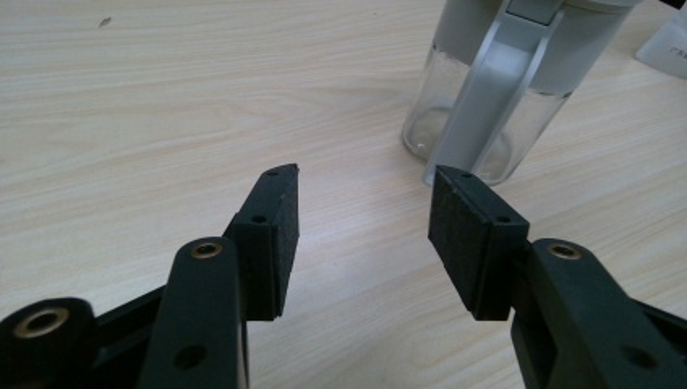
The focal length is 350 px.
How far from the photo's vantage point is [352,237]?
0.178 meters

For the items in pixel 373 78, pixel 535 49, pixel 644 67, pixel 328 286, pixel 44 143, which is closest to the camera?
pixel 535 49

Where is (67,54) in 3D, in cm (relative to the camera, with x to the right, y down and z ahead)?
(-19.1, -9.7, 24.1)

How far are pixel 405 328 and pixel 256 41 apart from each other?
246mm

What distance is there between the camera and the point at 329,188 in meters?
0.196

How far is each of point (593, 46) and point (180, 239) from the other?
200 mm

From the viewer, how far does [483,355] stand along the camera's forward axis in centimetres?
15.0

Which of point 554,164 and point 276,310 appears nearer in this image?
point 276,310

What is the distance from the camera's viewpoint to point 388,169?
212 millimetres

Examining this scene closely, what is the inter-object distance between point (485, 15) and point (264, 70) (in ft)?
0.538

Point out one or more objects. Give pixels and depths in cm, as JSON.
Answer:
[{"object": "jug", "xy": [519, 89], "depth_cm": 13.4}]

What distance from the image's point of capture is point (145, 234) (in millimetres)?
164

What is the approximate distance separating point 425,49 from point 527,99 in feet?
0.573

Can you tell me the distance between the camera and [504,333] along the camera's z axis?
15.7 cm

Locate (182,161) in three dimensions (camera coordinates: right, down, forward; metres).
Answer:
(-0.089, -0.019, 0.194)

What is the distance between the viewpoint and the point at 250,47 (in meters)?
0.277

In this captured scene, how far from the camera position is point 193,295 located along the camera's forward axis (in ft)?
0.199

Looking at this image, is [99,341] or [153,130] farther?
[153,130]
